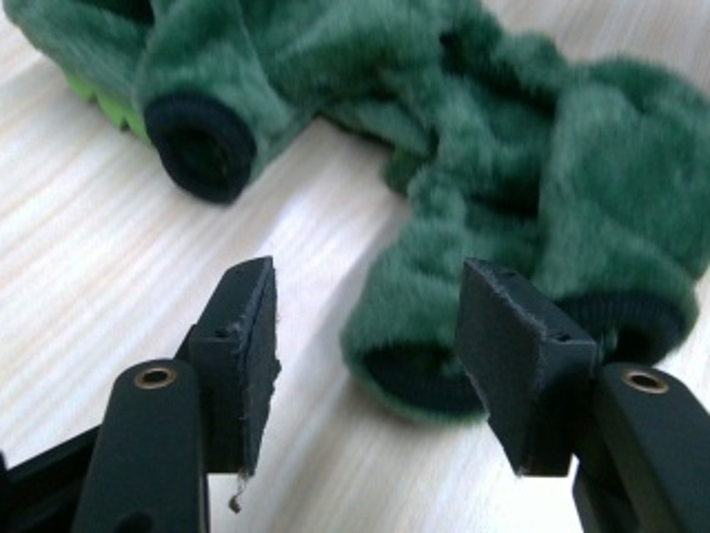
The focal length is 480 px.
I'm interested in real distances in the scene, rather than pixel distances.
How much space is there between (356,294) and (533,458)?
0.099 m

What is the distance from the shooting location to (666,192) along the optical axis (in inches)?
5.57

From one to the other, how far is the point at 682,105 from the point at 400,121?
86mm

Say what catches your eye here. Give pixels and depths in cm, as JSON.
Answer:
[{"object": "green garment", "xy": [522, 143], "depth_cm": 16.5}]

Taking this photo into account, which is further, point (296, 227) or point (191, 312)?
point (296, 227)

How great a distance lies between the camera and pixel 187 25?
14.3 centimetres

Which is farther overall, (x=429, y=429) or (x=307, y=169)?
(x=307, y=169)

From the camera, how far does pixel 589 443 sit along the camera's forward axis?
0.072 meters

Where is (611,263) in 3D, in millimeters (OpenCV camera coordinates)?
(70, -1, 137)

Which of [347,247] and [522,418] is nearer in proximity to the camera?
[522,418]

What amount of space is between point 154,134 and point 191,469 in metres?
0.130

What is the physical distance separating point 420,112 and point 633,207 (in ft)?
0.243

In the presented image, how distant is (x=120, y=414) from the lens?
5.9cm

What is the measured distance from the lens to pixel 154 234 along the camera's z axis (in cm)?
17.4

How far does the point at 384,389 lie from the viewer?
0.140 m

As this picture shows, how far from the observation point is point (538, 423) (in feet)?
0.247

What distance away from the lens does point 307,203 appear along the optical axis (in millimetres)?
187

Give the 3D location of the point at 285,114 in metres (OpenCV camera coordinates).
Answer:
(-0.026, -0.055, 0.172)
